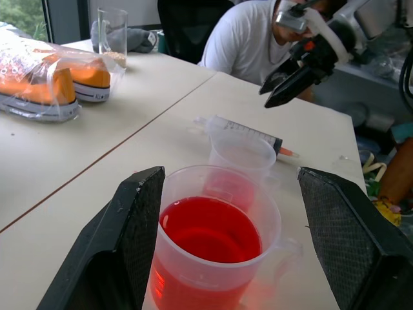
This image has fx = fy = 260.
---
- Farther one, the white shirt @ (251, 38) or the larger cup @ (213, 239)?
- The white shirt.
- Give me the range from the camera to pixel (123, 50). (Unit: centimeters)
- 58.7 centimeters.
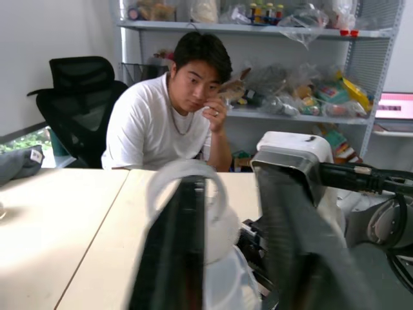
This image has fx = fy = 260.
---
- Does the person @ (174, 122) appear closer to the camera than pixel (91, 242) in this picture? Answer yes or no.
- No.
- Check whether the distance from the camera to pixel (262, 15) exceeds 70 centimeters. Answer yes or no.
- Yes.
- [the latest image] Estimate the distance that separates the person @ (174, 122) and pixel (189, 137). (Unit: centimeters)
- 10.5 centimeters.
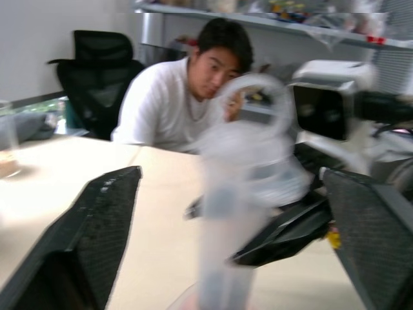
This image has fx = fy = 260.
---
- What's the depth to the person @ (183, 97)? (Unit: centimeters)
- 90.5 centimeters.
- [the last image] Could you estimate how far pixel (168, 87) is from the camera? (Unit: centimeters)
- 86.0 centimeters.
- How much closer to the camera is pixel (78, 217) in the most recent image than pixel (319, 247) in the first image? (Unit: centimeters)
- 2.0 centimeters.
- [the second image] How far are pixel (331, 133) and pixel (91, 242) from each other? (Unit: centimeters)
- 153.4 centimeters.
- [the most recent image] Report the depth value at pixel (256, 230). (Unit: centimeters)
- 12.7 centimeters.
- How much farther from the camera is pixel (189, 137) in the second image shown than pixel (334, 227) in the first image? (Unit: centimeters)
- 94.6 centimeters.
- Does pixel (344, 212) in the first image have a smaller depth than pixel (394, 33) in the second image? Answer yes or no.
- Yes.
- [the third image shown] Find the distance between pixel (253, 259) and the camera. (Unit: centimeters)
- 11.9 centimeters.
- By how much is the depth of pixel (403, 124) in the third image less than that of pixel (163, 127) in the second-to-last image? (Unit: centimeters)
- 76.3 centimeters.
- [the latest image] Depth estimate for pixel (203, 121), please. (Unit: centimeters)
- 102.6 centimeters.
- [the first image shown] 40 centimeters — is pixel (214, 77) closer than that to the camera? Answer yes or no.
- No.
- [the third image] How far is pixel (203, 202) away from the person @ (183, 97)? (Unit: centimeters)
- 81.1 centimeters.
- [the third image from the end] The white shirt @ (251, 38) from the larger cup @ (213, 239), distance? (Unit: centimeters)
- 86.3 centimeters.
